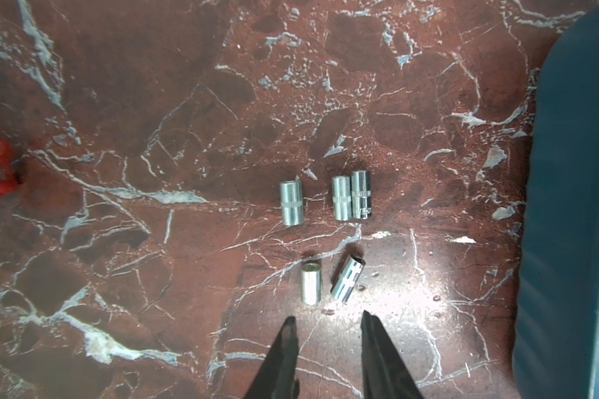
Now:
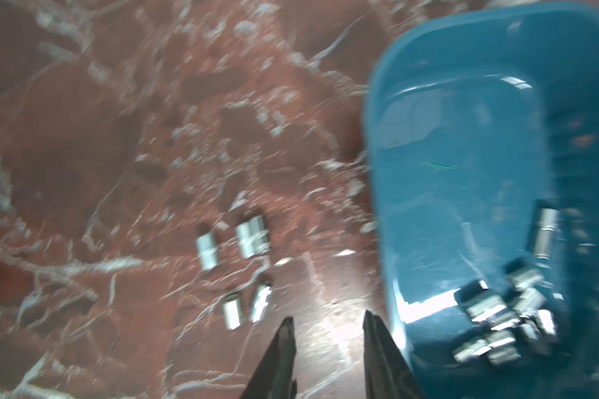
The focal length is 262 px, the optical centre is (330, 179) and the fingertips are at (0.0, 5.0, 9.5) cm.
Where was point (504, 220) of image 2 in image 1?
out of view
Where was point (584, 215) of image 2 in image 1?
out of view
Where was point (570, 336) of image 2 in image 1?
out of view
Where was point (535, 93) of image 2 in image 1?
out of view
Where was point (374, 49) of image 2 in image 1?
out of view
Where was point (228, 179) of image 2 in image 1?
[326, 116]
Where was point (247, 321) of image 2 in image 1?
[326, 298]
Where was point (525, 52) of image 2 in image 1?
out of view
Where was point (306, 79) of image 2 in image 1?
out of view
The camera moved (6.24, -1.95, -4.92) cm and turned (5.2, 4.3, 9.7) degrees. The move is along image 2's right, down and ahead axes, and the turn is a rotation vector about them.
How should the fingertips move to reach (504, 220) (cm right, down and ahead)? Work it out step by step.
Match in image 1: out of view, so can't triangulate
Depth: about 21.1 cm
Right of the camera: about 14.0 cm
Down from the camera: about 3.1 cm
Offset = (right, down, depth) - fingertips = (14.0, 3.1, 21.1) - (0.0, 5.0, 9.5) = (14.0, -1.9, 11.6) cm
Would the fingertips close on that exact spot? no
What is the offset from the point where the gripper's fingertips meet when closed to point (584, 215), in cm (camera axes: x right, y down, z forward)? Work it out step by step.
Match in image 1: out of view, so can't triangulate
Depth: about 19.0 cm
Right of the camera = (x - centre x) * depth / focal length = (584 - 330) * 19.0 / 262 = 18.4 cm
Down from the camera = (y - centre y) * depth / focal length = (215 - 179) * 19.0 / 262 = 2.6 cm
Offset = (right, down, depth) - fingertips = (18.4, 2.6, 19.0) - (0.0, 5.0, 9.5) = (18.4, -2.4, 9.5) cm
Would the fingertips close on that exact spot? no
